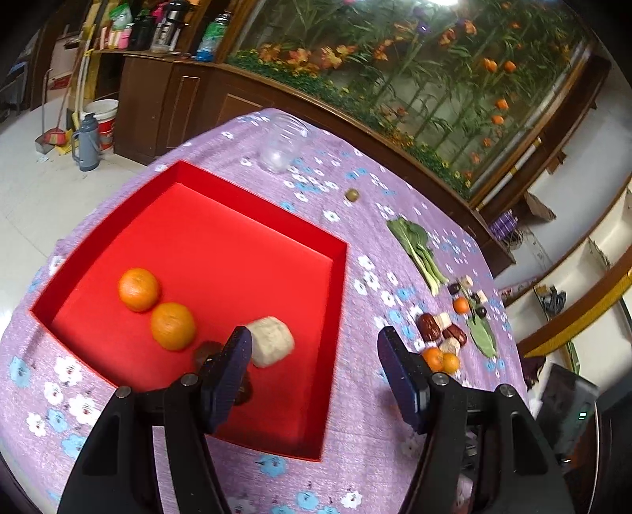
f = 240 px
The estimated depth of the spot at pixel (206, 101) from the camera is 1.06 meters.
A straight line from the spot at pixel (305, 408) to the spot at pixel (146, 133) would be 1.64 meters long.
The front-to-back separation from the spot at pixel (215, 250) back to the spot at pixel (325, 126) is 0.92 meters.
Looking through the camera, the spot at pixel (305, 408) is about 0.18 meters away.
Relative to the camera, the spot at pixel (243, 146) sits at a depth of 0.38 meters.
Seen from the camera, the spot at pixel (252, 72) lies at a depth of 0.97 meters.
